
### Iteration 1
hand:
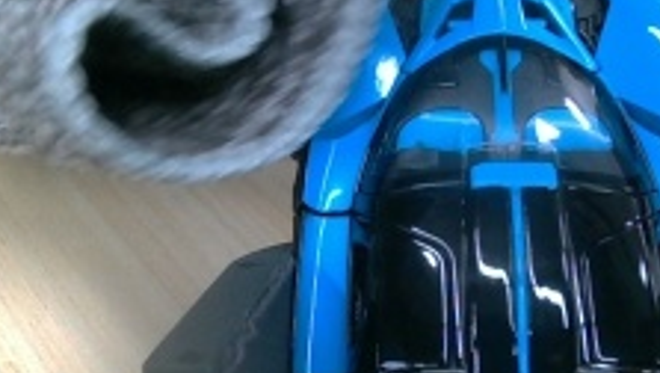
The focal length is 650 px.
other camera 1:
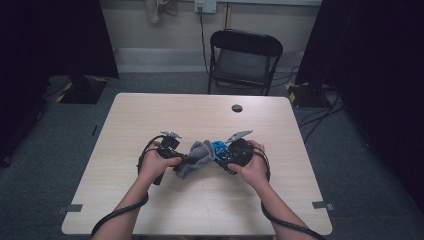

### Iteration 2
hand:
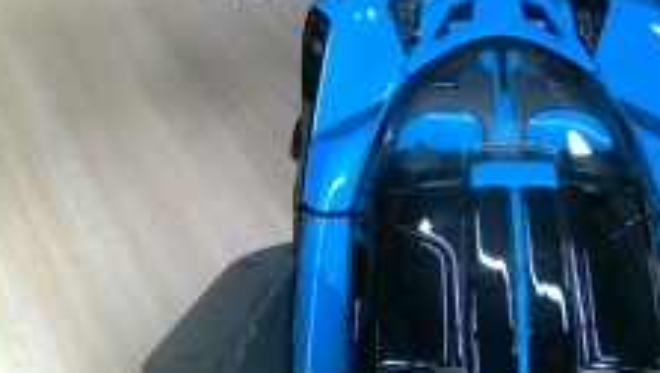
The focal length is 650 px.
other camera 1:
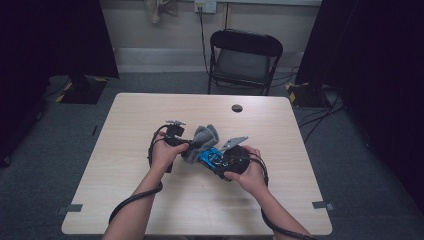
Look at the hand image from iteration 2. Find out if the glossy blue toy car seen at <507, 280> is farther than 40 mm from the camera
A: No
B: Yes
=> B
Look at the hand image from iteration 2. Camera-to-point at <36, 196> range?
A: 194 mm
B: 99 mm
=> A
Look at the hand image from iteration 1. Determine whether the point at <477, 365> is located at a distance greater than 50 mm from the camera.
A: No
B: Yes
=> B
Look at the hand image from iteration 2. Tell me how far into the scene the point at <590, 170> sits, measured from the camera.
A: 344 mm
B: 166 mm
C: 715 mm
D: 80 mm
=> D
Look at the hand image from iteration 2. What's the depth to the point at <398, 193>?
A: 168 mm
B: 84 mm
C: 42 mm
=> B
